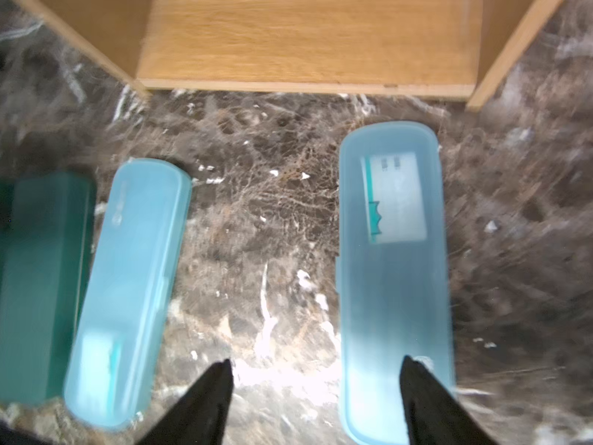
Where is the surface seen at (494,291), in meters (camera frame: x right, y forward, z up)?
(0.143, 0.168, -0.046)

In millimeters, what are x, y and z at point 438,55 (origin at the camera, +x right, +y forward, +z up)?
(106, 180, 116)

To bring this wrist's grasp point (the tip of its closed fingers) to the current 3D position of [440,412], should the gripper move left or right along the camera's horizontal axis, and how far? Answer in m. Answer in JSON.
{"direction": "right", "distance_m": 0.031}

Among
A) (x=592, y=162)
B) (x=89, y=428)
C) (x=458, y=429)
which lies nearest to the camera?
(x=458, y=429)

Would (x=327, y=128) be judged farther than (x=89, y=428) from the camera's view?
No

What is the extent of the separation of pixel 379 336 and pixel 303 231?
0.319ft

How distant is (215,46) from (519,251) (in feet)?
0.975

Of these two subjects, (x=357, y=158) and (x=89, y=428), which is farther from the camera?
(x=89, y=428)

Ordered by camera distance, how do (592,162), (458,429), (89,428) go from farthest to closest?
(89,428) → (592,162) → (458,429)

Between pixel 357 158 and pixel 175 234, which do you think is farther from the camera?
pixel 175 234

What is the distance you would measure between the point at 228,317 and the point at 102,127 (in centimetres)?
24.5

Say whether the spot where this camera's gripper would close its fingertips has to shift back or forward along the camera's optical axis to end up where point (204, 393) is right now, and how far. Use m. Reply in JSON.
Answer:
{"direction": "back", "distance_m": 0.019}

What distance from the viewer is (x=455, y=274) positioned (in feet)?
0.580

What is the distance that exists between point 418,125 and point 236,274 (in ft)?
0.629

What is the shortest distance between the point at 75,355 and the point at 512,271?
364 mm

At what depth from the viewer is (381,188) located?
0.641 feet

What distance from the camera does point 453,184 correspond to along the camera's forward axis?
0.185m

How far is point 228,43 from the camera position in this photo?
23.3 cm

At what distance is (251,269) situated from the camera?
221 millimetres

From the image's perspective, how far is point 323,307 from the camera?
0.199 m

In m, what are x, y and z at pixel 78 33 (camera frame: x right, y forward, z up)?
(-0.171, 0.211, 0.140)

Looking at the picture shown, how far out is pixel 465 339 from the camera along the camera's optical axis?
0.556ft

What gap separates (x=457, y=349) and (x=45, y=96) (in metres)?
0.499

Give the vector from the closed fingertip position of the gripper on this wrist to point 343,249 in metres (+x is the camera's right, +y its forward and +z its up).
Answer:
(0.031, 0.105, 0.031)

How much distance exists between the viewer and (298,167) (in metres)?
0.221

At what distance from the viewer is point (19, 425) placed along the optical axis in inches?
10.54

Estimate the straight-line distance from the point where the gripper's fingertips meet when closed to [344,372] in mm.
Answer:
114
